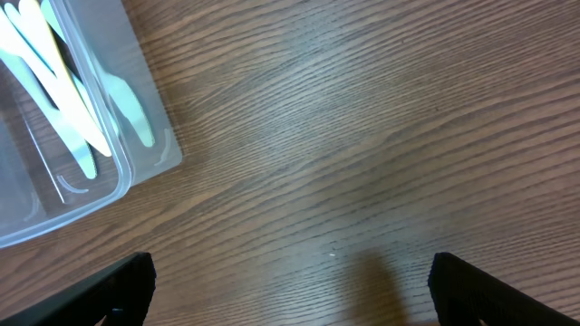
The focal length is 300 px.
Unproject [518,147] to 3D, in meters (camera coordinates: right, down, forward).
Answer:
(0.193, -0.012, 0.243)

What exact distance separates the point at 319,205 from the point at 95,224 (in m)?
0.254

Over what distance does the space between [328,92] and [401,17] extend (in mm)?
85

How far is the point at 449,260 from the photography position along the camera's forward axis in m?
0.086

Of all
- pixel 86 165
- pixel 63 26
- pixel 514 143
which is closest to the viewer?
pixel 514 143

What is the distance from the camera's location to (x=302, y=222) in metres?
0.286

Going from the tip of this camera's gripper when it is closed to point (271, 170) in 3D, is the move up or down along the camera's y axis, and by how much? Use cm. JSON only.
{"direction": "up", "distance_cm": 2.6}

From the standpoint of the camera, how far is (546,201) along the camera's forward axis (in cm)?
24.5

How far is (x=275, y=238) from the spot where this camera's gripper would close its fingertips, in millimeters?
203

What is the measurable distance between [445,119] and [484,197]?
0.250 feet

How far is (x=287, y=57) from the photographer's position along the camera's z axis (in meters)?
0.265

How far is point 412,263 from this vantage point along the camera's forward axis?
272mm

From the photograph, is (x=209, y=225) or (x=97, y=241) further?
(x=97, y=241)

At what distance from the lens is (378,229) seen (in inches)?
10.76

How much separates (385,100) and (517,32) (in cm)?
11.1

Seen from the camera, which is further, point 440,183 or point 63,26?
point 63,26

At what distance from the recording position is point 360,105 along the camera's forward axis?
26.0 cm

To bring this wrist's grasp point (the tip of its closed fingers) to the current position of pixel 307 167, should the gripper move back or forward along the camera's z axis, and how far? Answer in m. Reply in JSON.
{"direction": "forward", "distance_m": 0.182}

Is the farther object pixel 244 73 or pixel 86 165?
pixel 86 165

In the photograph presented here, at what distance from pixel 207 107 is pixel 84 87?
132 millimetres

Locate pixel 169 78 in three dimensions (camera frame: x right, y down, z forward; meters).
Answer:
(-0.115, -0.082, 0.287)

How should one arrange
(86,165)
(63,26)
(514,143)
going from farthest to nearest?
1. (86,165)
2. (63,26)
3. (514,143)

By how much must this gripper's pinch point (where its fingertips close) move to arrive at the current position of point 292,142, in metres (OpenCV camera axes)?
(0.005, -0.053, 0.181)

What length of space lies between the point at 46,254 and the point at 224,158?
262mm

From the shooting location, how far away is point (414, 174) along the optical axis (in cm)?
26.1

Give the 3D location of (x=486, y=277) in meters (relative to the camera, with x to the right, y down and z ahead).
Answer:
(0.050, 0.029, 0.073)

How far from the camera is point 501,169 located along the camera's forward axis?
24.7cm
